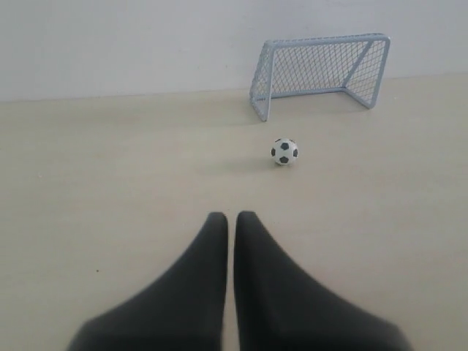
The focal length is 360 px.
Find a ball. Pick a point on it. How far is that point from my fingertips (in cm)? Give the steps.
Where the fingertips would meet: at (237, 255), depth ≈ 12.0 cm
Ball: at (284, 151), depth ≈ 47.6 cm
Forward = object depth - fingertip depth = 47.6 - 12.0 = 35.6 cm
Right of the fingertips ≈ 6.8 cm
Down from the fingertips ≈ -4.2 cm
Total distance = √(forward² + right² + down²) = √(35.6² + 6.8² + (-4.2)²) = 36.5 cm
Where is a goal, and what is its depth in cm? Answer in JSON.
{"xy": [321, 69], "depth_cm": 67.2}
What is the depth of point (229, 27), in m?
0.62
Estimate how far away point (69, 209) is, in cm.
40.2
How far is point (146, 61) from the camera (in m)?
0.63
